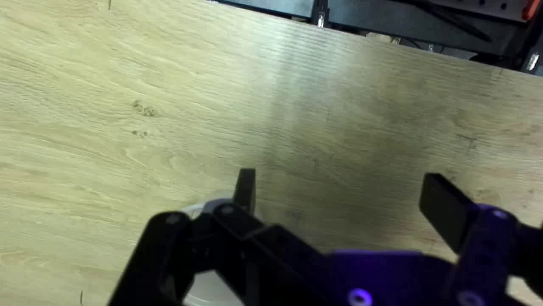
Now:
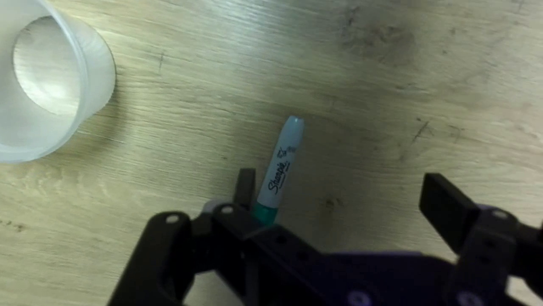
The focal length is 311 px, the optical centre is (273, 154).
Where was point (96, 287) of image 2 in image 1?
out of view
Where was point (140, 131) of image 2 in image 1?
hidden
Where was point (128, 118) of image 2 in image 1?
hidden
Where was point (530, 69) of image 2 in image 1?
out of view
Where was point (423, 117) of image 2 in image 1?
hidden
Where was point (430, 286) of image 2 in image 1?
on the gripper
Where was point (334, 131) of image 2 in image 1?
hidden
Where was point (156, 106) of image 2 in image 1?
hidden
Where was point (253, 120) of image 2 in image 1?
hidden
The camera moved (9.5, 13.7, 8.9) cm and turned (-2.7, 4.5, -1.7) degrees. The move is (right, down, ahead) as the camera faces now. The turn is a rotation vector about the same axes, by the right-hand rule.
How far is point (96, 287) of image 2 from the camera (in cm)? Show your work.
In image 1: out of view, so can't triangulate
Estimated depth ≈ 32.0 cm
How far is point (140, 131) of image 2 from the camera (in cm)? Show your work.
In image 1: hidden, so can't triangulate
Estimated depth ≈ 27.9 cm
